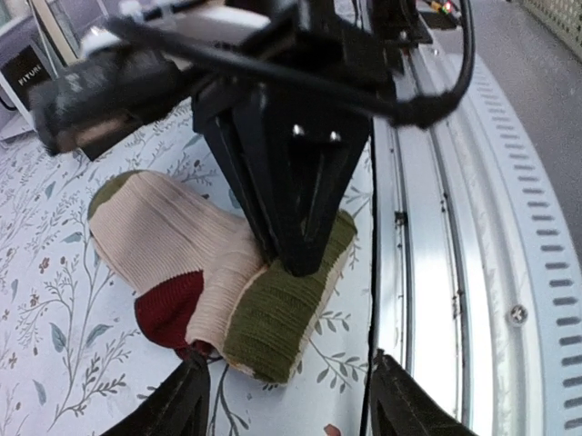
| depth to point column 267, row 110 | 11 cm. |
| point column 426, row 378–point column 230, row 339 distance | 9 cm. |
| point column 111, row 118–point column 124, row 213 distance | 15 cm. |
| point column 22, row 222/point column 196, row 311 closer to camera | Point column 196, row 311. |
